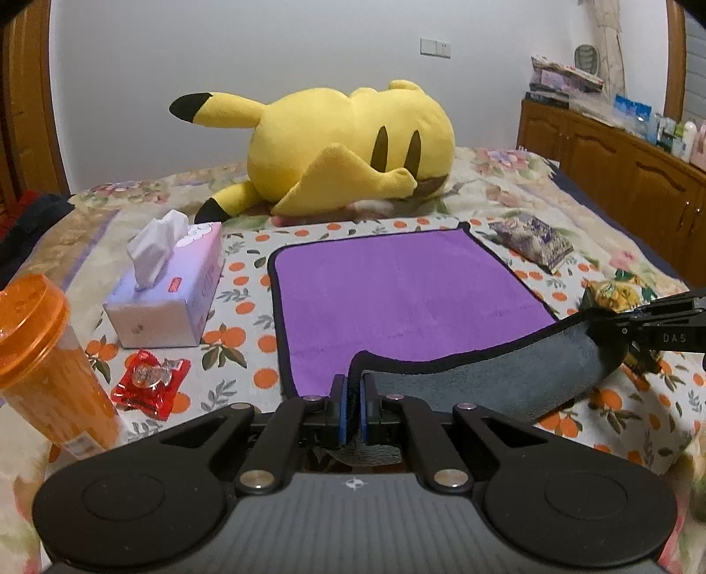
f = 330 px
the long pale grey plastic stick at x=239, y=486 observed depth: not in this picture
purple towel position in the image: x=397, y=287
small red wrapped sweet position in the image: x=149, y=384
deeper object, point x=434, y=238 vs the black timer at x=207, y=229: not found
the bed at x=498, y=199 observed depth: 66.6 centimetres
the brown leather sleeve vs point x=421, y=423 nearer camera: not found
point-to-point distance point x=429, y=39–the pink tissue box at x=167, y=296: 173.2 centimetres
